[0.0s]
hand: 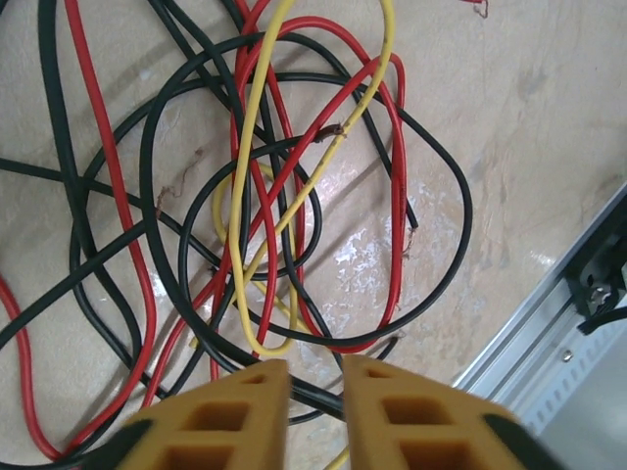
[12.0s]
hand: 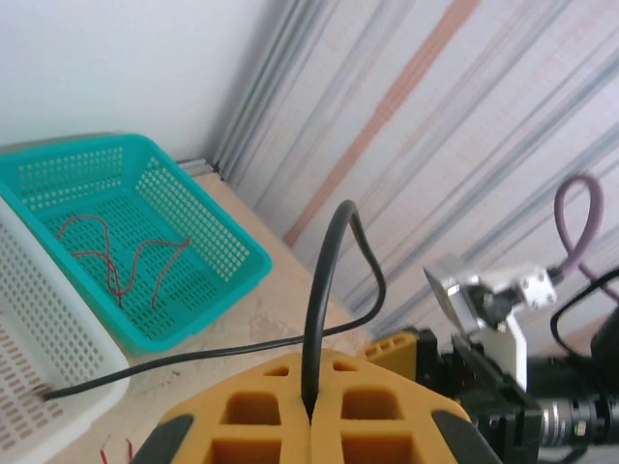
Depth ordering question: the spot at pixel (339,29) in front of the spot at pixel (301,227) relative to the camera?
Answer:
Yes
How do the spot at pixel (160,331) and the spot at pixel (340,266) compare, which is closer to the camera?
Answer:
The spot at pixel (160,331)
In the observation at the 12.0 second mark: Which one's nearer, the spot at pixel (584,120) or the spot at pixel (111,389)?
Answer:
The spot at pixel (111,389)
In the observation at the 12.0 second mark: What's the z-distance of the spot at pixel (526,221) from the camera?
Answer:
Roughly 63.5 cm
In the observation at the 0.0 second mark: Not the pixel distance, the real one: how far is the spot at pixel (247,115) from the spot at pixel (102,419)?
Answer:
Roughly 12.4 cm
